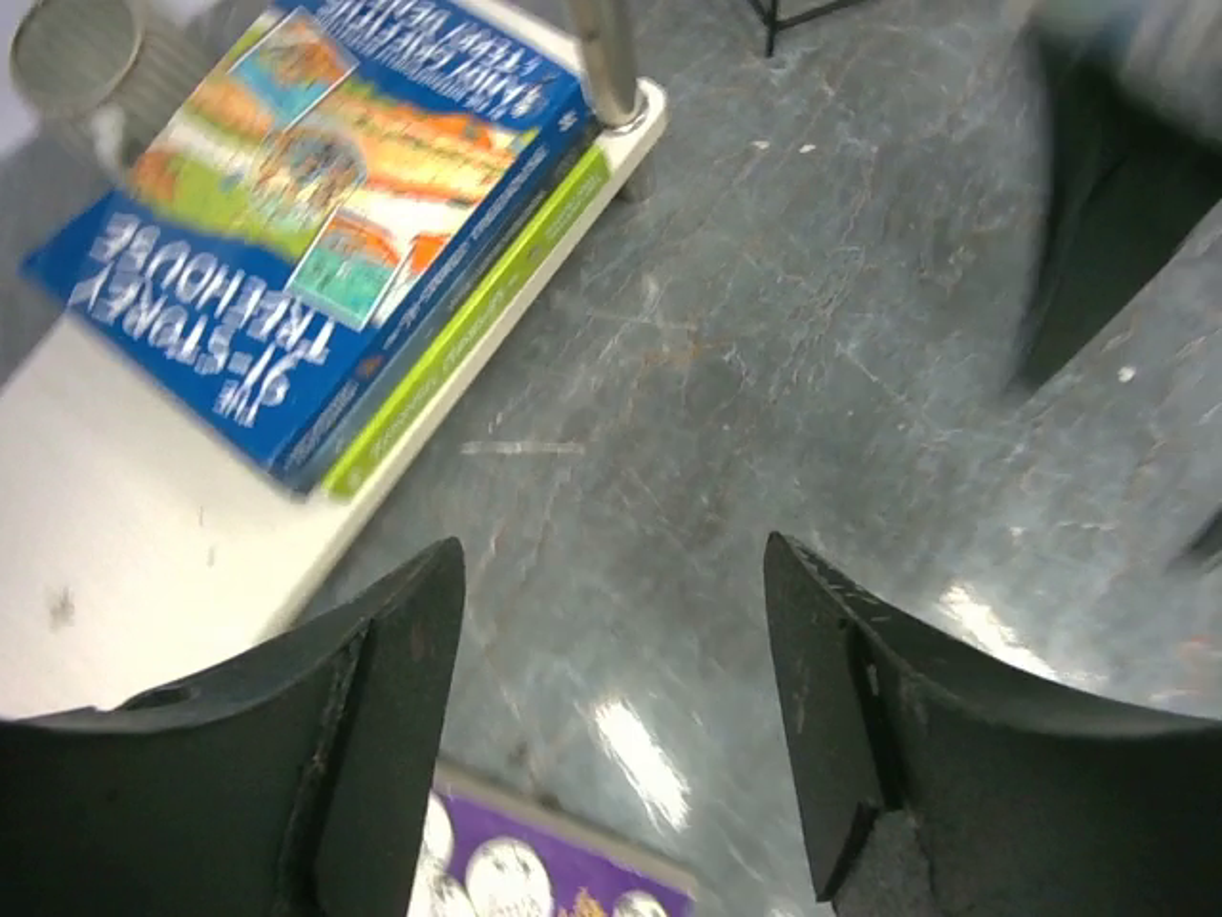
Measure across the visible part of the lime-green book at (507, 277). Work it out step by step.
True size ≈ 19.3 cm
Edge pixels: (333, 494), (604, 158)
Size in pixels = √((604 − 333)² + (494 − 158)²) = 432 px
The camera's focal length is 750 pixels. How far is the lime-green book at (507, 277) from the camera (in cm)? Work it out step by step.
Distance = focal length × true size ÷ size in pixels = 750 × 19.3 ÷ 432 = 33.5 cm
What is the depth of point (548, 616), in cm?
38.1
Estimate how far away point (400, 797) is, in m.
0.106
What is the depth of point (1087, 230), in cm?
20.0
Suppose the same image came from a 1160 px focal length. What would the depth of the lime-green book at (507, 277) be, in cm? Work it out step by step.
Distance = focal length × true size ÷ size in pixels = 1160 × 19.3 ÷ 432 = 51.8 cm
